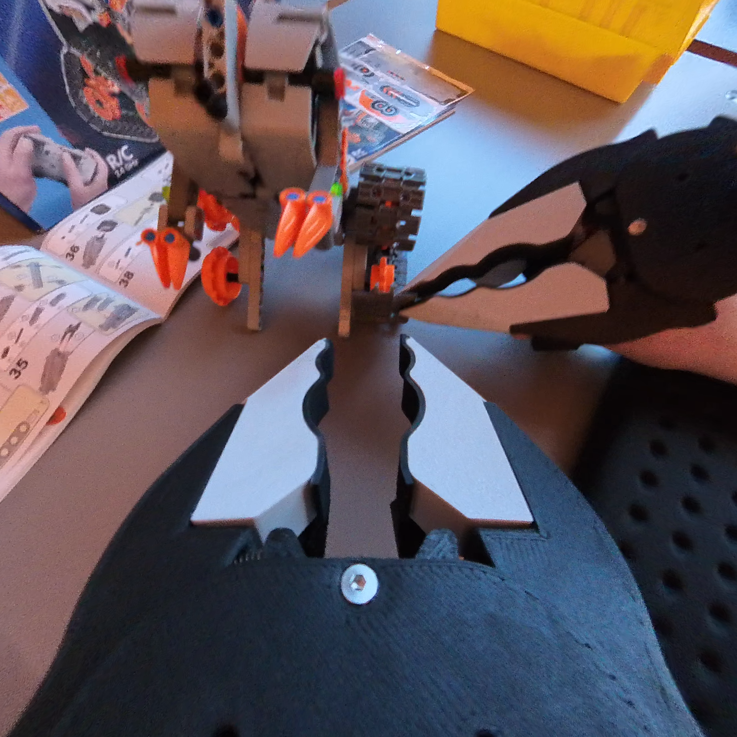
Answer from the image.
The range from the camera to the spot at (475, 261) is 6.4 inches.
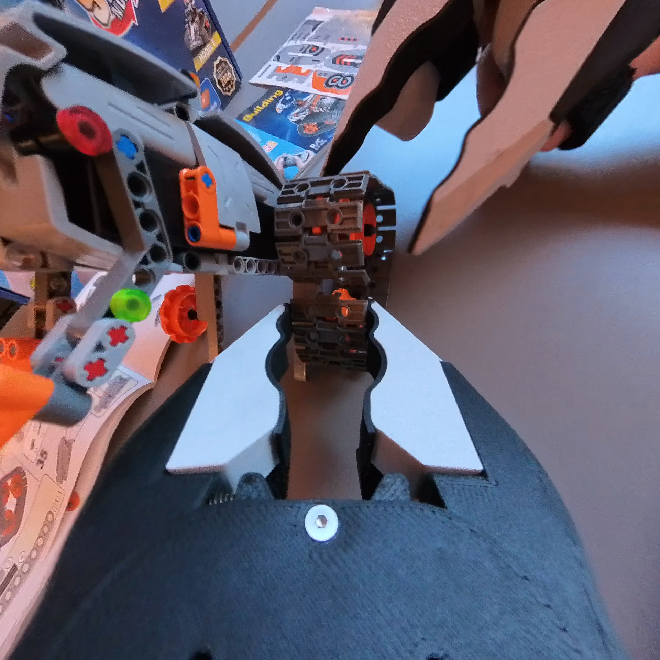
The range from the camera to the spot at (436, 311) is 6.6 inches.
